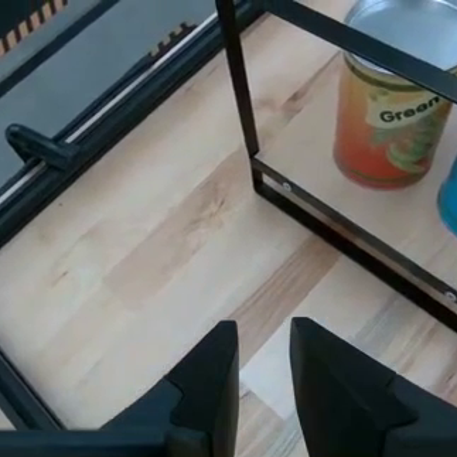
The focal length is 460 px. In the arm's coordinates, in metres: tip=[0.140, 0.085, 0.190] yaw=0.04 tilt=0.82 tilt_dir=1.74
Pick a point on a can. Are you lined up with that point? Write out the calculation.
Can: pixel (392, 113)
Spot straight below the gripper: (281, 433)
Offset right in the image ≈ 0.070 m
Offset up in the image ≈ 0.145 m
Image right, in the arm's axes = (cos(yaw), sin(yaw)) = (cos(0.04), sin(0.04)) = (0.999, 0.040)
Image up, in the arm's axes = (-sin(yaw), cos(yaw)) = (-0.040, 0.999)
Move = offset right · image right + offset up · image up = 0.070 · (0.999, 0.040) + 0.145 · (-0.040, 0.999) = (0.064, 0.148) m
Goal = tip + move = (0.140, 0.085) + (0.064, 0.148) = (0.204, 0.233) m
Length of the move = √(0.064² + 0.148²) = 0.161 m
Lined up (within 0.02 m)? 0.161 ≥ 0.02, so no
